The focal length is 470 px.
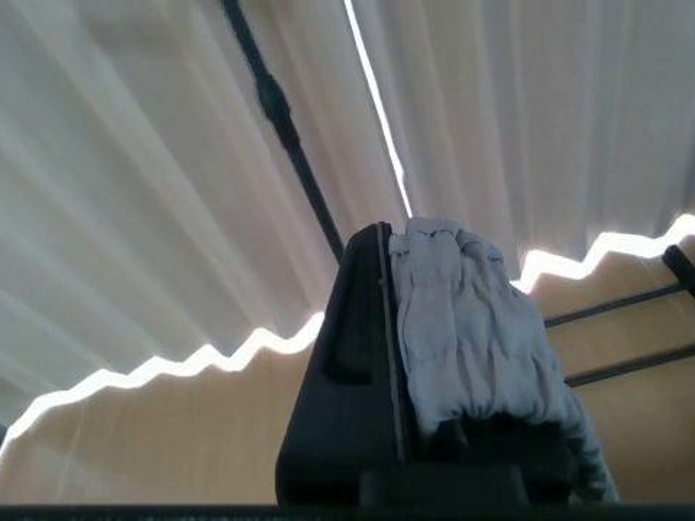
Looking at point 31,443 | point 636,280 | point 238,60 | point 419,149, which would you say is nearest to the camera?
point 238,60

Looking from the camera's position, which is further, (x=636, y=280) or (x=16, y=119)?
(x=636, y=280)

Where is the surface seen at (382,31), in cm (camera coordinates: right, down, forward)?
(6.1, -39.0, 80.7)

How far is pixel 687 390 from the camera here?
1.017 m

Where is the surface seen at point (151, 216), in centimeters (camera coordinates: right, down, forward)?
(-44.3, -10.0, 109.1)

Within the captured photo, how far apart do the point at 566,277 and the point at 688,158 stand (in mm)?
401

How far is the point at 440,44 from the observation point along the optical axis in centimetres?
85.6

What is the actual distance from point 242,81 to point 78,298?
763 mm

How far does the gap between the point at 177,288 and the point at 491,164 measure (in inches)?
32.92

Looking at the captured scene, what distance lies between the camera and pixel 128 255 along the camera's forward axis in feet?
3.734

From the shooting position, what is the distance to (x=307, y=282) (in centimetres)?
129.6

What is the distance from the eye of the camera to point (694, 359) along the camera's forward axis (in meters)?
1.049

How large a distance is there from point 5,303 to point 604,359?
1.494 m

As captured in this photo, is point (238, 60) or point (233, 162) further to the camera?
point (233, 162)

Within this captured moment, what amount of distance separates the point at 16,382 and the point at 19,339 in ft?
0.859

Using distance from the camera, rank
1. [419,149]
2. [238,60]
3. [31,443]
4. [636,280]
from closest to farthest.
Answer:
[238,60], [419,149], [636,280], [31,443]

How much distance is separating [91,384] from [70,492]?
0.319m

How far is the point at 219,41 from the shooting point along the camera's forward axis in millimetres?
790

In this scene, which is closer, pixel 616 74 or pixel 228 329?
pixel 616 74

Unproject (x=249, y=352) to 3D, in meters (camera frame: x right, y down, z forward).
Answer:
(-0.296, 0.282, 1.463)

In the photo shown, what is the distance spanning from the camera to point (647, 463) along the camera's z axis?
95.4cm

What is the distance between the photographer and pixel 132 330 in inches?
53.24

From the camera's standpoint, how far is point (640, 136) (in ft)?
3.379
